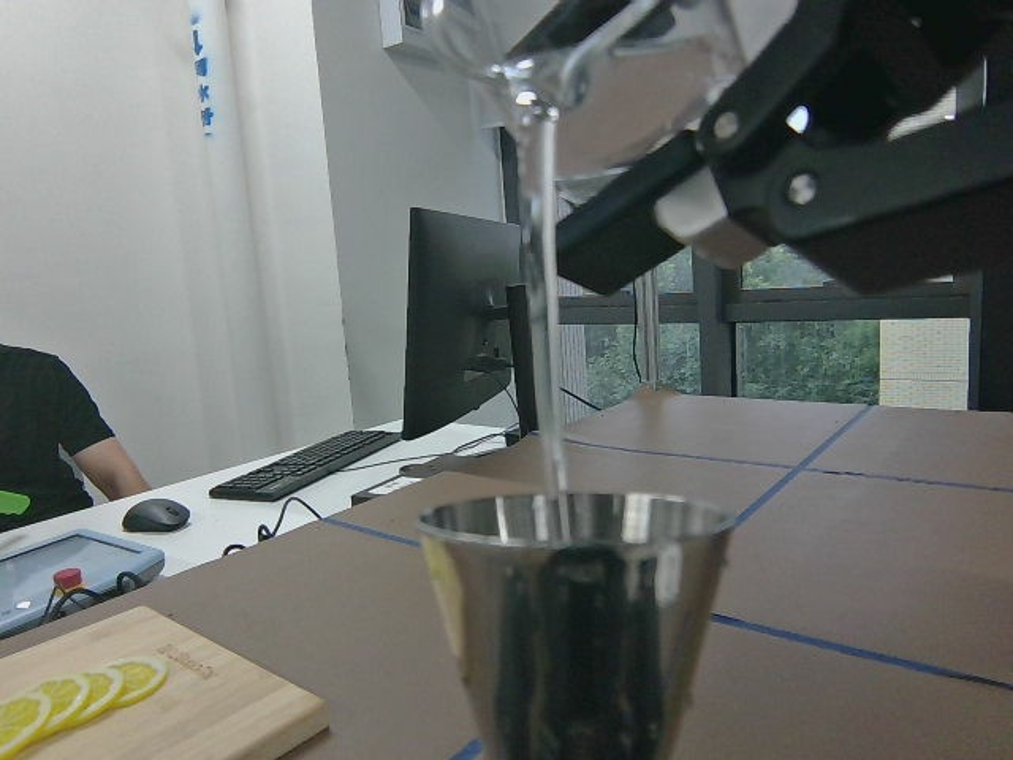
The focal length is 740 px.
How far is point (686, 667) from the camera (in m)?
0.209
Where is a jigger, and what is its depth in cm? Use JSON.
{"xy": [570, 619], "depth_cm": 18.4}
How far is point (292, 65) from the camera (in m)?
2.394
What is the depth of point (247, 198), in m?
2.540
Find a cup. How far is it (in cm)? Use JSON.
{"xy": [602, 81], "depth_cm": 15.0}
